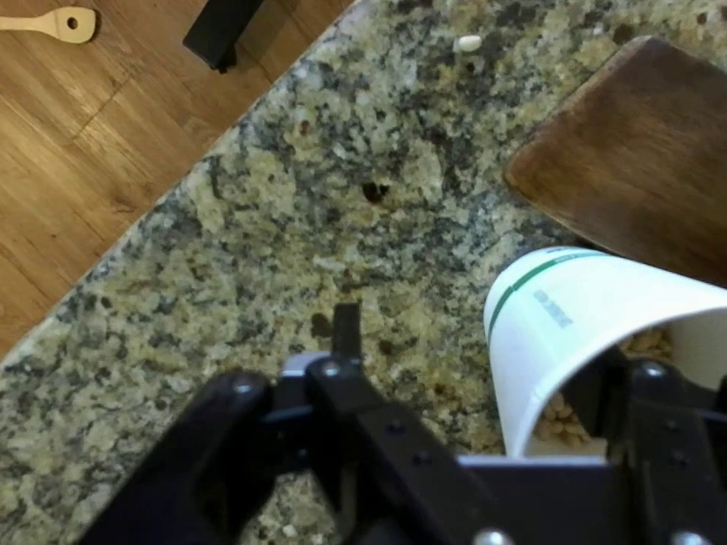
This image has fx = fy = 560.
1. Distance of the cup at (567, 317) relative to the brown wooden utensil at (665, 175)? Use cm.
roughly 9.1 cm
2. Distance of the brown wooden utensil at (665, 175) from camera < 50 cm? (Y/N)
Y
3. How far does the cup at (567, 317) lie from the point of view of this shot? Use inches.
roughly 6.2 in
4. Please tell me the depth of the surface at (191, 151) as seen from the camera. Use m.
roughly 1.076 m
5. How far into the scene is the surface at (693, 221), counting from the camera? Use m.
roughly 0.215 m
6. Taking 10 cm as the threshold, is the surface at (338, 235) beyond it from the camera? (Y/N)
Y
